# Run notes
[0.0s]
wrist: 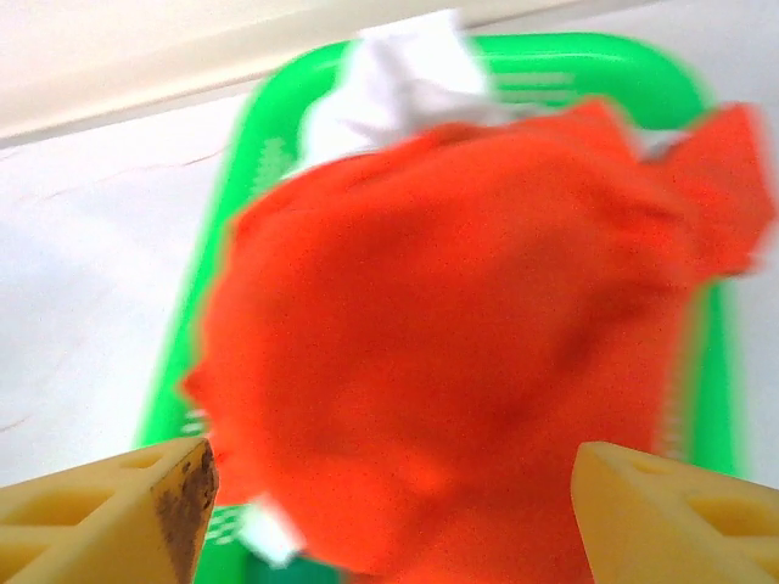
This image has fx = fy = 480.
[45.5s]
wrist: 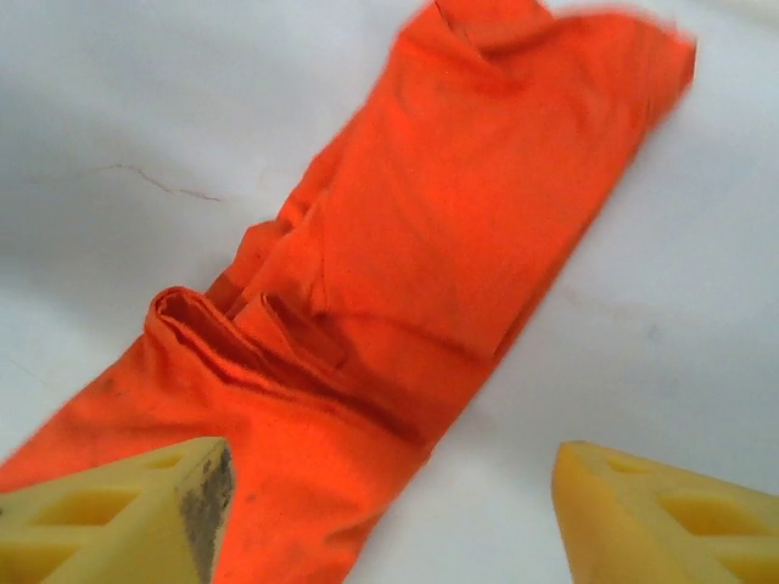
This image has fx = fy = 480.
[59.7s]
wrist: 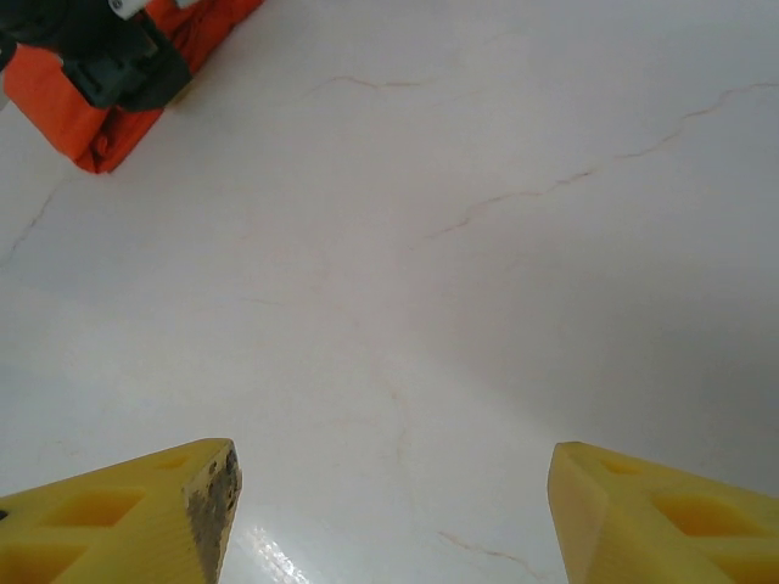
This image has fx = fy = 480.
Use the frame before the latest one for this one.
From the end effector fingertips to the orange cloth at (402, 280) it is 12.8 cm.
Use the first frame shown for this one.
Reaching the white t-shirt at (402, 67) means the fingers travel 0.5 cm to the right, 6.5 cm up and 22.6 cm forward.
